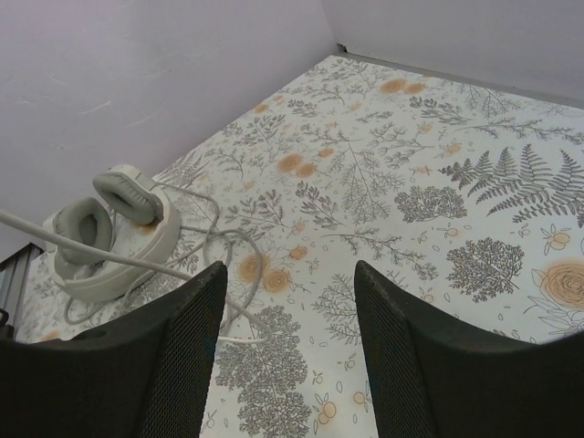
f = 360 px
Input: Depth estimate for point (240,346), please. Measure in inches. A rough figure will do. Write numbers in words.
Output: Thirteen inches.
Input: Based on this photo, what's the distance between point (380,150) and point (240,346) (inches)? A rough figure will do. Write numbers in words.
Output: Eleven inches.
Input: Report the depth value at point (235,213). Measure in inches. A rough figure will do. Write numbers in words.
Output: Nineteen inches.
